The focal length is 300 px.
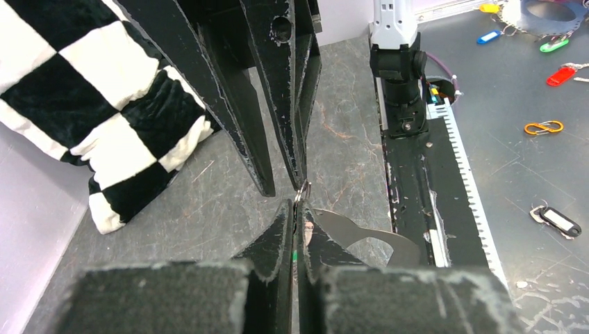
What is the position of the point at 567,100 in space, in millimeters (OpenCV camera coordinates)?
(448, -112, 496)

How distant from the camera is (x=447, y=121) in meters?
0.547

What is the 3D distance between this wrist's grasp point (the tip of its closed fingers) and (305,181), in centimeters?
1.4

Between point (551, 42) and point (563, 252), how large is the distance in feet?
1.383

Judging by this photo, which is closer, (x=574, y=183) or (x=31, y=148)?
(x=574, y=183)

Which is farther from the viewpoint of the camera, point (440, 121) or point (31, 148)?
point (31, 148)

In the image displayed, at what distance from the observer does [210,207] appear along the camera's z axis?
0.604 m

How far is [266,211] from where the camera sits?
560mm

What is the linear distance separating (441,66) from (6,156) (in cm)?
92.5

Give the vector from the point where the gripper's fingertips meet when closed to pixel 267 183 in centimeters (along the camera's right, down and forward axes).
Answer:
(-1.4, -1.1, 0.3)

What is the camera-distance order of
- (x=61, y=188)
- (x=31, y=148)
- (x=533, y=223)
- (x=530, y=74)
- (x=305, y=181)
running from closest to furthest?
(x=305, y=181), (x=533, y=223), (x=530, y=74), (x=31, y=148), (x=61, y=188)

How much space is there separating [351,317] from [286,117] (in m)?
0.110

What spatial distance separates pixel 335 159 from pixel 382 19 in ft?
0.821

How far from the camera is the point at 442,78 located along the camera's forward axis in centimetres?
60.8

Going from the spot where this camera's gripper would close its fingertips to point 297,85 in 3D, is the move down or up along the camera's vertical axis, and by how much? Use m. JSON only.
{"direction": "up", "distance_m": 0.057}

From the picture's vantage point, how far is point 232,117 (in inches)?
5.27

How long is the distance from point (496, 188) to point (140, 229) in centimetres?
66.4

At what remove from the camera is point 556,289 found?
1.182 feet

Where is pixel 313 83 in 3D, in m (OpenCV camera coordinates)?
(0.008, -0.049, 0.173)

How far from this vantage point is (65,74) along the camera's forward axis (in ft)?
1.806

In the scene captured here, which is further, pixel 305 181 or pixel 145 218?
pixel 145 218

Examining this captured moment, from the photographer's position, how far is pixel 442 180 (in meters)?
0.484

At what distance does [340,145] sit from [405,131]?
0.123 m

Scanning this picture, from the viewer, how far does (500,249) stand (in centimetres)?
40.3

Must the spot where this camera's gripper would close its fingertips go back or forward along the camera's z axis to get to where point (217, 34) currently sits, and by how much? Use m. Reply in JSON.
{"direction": "back", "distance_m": 0.018}

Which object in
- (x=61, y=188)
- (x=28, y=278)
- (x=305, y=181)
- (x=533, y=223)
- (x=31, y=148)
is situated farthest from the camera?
(x=61, y=188)

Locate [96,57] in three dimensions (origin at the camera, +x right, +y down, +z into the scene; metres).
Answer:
(-0.390, -0.212, 0.571)
